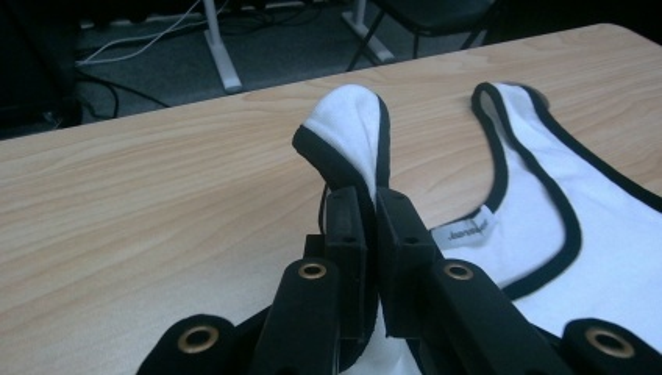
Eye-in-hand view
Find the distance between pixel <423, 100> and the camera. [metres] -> Roughly 0.293 m from the viewpoint.
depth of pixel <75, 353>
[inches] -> Maybe 6.0 in.
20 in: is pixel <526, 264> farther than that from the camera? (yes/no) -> no
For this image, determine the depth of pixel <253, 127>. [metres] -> It's roughly 0.256 m from the lens.
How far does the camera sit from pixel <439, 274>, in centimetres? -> Roughly 6.8 cm.
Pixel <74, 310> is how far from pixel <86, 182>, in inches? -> About 3.3 in, straight-line.
